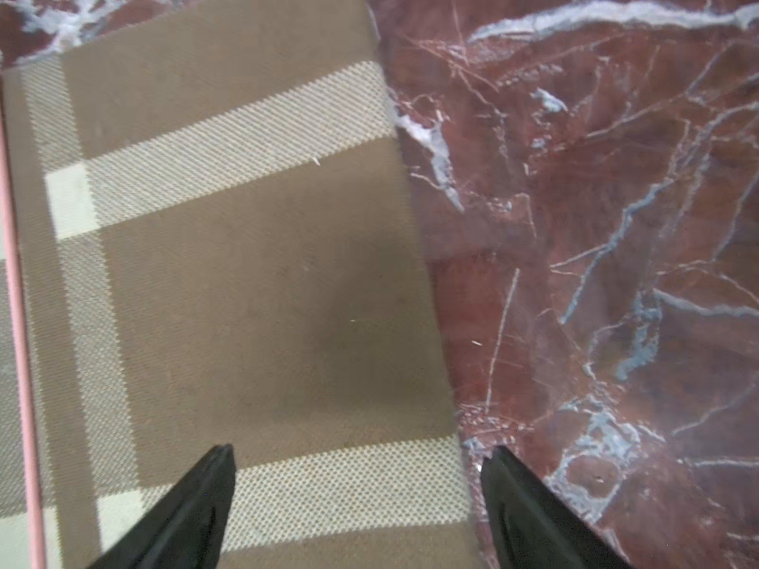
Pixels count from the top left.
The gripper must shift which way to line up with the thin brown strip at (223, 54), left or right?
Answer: left
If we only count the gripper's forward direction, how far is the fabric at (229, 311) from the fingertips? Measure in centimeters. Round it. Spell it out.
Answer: six centimetres
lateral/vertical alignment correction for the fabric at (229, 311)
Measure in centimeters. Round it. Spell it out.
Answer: left six centimetres and up one centimetre
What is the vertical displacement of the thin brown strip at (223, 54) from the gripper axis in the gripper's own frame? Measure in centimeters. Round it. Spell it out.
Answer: up eleven centimetres
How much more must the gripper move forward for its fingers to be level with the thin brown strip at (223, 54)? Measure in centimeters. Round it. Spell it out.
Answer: twelve centimetres
